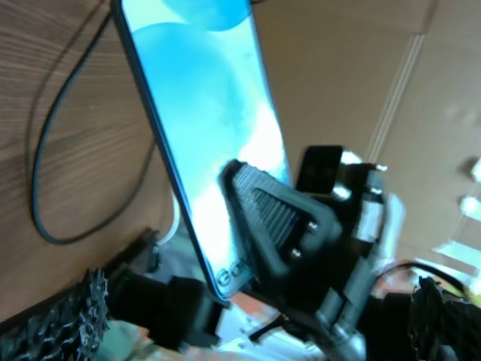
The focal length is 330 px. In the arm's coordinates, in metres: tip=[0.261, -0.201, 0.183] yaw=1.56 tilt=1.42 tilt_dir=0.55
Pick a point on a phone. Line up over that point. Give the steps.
Phone: at (189, 40)
Going straight down, the gripper lands: left of the image
Gap right in the image ≈ 0.091 m
Gap up in the image ≈ -0.044 m
Image right, in the arm's axes = (cos(yaw), sin(yaw)) = (cos(1.56), sin(1.56)) = (0.011, 1.000)
Image up, in the arm's axes = (-sin(yaw), cos(yaw)) = (-1.000, 0.011)
Move = gap right × image right + gap up × image up = 0.091 × (0.011, 1.000) + (-0.044) × (-1.000, 0.011) = (0.045, 0.091) m
Target = tip + move = (0.261, -0.201) + (0.045, 0.091) = (0.306, -0.110) m
Distance to move = √(0.045² + 0.091²) = 0.102 m
Lined up already (within 0.02 m)? 0.102 ≥ 0.02, so no
